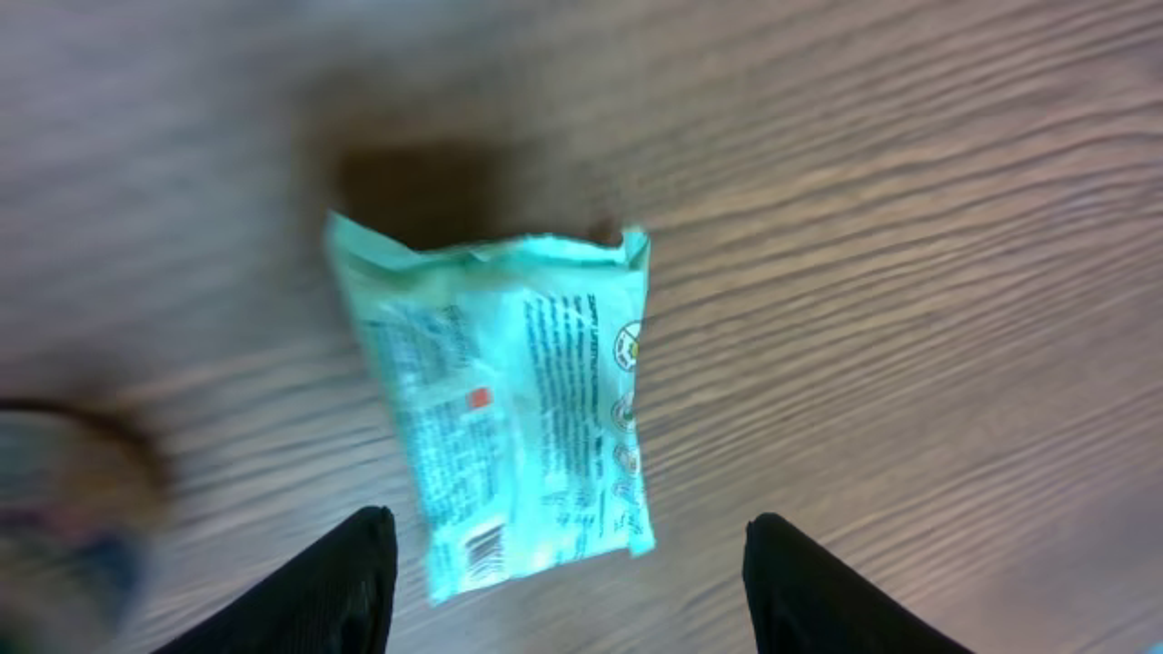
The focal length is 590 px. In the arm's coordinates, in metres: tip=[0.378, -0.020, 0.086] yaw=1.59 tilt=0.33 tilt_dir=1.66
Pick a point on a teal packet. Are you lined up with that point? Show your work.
Teal packet: at (498, 324)
Spot straight below the gripper: (498, 371)
Error right in the image ≈ 0.001 m
Error up in the image ≈ 0.013 m
Image right, in the arm's axes = (cos(yaw), sin(yaw)) = (cos(1.59), sin(1.59)) = (-0.019, 1.000)
Image up, in the arm's axes = (-sin(yaw), cos(yaw)) = (-1.000, -0.019)
Move = error right × image right + error up × image up = 0.001 × (-0.019, 1.000) + 0.013 × (-1.000, -0.019) = (-0.013, 0.001) m
Target = tip + move = (0.378, -0.020) + (-0.013, 0.001) = (0.365, -0.019) m
Distance to move = √((-0.013)² + 0.001²) = 0.013 m
Lined up (within 0.02 m)? 0.013 < 0.02, so yes
